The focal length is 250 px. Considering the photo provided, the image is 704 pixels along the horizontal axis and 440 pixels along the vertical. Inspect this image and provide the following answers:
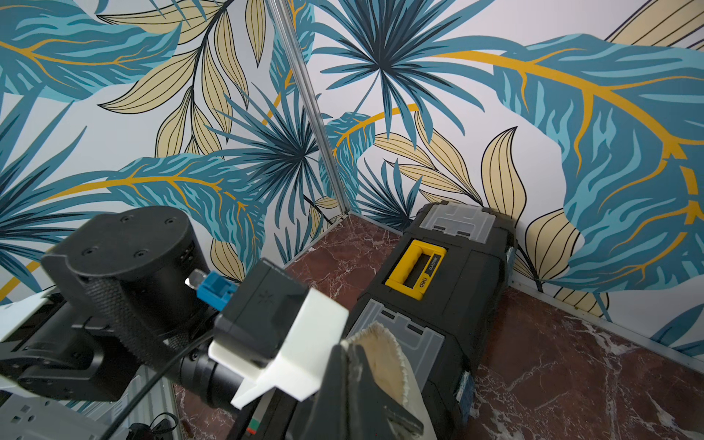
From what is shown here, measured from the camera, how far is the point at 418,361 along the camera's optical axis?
1.126 feet

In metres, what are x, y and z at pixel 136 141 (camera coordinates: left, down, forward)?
(0.472, -0.158, 0.557)

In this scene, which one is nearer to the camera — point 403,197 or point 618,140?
point 618,140

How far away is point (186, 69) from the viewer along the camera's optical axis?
0.580 metres

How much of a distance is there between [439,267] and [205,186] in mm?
620

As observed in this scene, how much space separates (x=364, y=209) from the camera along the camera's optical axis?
94.3cm

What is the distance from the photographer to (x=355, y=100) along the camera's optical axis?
67.6cm

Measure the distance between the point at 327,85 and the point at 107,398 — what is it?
733mm

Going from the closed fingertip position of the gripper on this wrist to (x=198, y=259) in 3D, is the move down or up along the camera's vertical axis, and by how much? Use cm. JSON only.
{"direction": "up", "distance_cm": 2.5}

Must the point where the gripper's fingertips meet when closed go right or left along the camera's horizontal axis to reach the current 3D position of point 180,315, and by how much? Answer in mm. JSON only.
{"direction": "left", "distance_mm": 103}

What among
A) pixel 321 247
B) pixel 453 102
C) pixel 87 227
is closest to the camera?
pixel 87 227

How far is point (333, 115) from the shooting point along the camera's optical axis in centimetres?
77.3

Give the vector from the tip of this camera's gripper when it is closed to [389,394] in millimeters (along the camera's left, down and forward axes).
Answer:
(-28, 56, 63)

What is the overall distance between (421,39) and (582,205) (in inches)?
15.74

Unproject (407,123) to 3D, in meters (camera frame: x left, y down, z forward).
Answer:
(-0.147, -0.207, 0.592)

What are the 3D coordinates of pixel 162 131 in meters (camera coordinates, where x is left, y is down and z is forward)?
(0.432, -0.187, 0.583)

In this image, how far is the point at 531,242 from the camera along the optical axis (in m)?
0.525

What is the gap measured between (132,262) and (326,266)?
0.684 metres

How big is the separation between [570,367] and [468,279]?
0.247 meters

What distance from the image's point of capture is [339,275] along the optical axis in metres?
0.751

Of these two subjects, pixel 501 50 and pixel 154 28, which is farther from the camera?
pixel 154 28

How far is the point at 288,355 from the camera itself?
8.7cm

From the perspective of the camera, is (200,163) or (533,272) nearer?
(533,272)

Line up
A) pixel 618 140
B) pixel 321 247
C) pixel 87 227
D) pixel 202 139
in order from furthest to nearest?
pixel 321 247 > pixel 202 139 > pixel 618 140 > pixel 87 227

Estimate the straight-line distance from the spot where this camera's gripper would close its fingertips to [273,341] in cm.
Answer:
2.9

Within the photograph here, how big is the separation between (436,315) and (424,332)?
0.033 m

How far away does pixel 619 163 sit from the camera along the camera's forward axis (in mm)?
362
